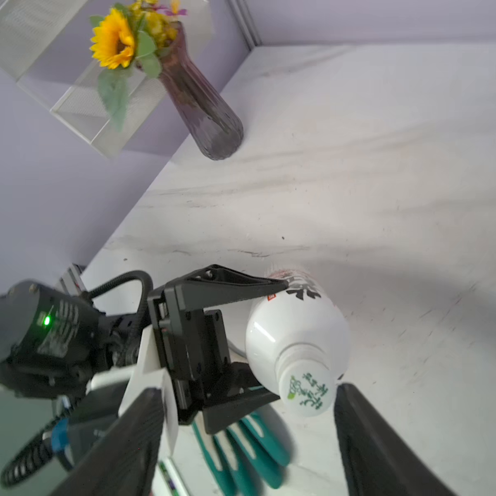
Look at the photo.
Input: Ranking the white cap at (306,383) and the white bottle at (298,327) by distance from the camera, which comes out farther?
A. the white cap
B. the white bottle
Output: B
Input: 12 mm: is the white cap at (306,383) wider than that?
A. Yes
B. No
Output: A
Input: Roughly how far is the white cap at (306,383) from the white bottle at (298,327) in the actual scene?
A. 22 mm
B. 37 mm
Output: B
